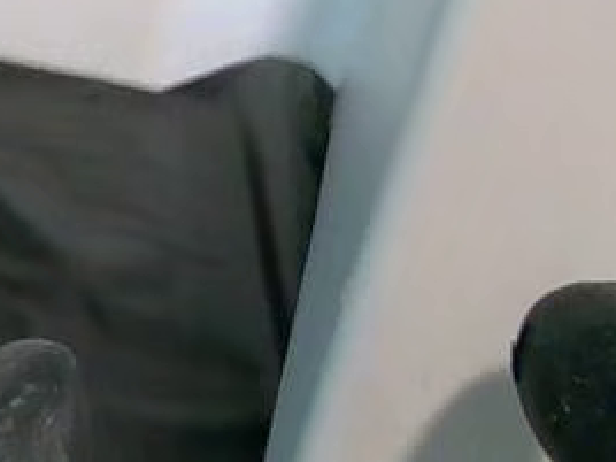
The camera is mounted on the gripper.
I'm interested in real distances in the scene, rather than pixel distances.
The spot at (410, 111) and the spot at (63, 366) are 4.9 cm apart.
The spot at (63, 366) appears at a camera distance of 9.2 cm.
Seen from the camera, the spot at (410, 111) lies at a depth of 11.1 cm.
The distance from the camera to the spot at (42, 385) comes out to 8.6 cm.
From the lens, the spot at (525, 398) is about 10.5 cm away.
